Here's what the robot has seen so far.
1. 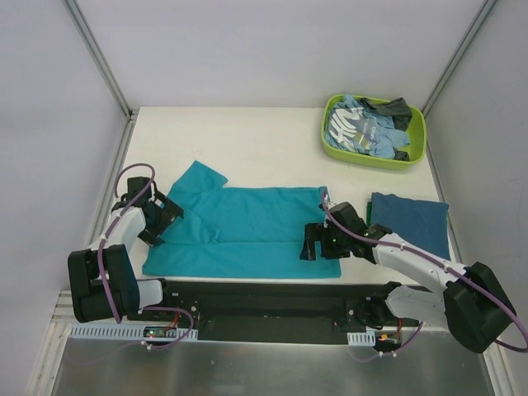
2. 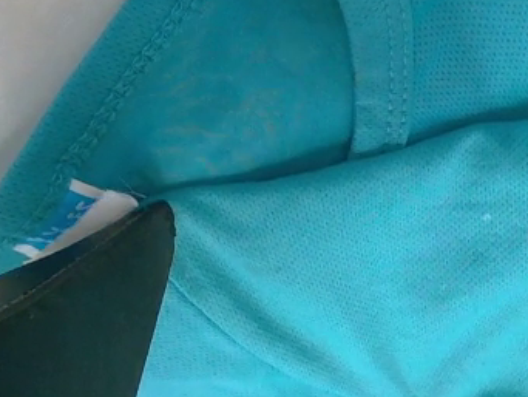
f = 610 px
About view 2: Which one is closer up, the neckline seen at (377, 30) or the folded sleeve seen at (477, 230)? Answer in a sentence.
In the depth comparison of the neckline seen at (377, 30) and the folded sleeve seen at (477, 230), the closer one is the neckline.

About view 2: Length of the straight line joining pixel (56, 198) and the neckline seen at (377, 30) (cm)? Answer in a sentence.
As the crow flies, pixel (56, 198) to the neckline seen at (377, 30) is 8.6 cm.

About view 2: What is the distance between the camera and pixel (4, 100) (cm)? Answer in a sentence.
The range from the camera to pixel (4, 100) is 13.5 cm.

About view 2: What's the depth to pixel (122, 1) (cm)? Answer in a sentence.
From the lens, pixel (122, 1) is about 12.5 cm away.

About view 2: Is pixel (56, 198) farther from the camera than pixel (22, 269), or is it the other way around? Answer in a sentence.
Comparing pixel (56, 198) with pixel (22, 269), the object at greater depth is pixel (56, 198).

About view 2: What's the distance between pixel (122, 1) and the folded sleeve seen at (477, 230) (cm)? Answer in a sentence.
The estimated distance from the folded sleeve seen at (477, 230) to pixel (122, 1) is 11.7 cm.

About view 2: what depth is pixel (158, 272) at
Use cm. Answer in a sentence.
The z-distance from the camera to pixel (158, 272) is 14.5 cm.

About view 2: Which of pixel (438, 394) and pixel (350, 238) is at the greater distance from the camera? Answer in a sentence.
Of pixel (438, 394) and pixel (350, 238), the one farther from the camera is pixel (438, 394).

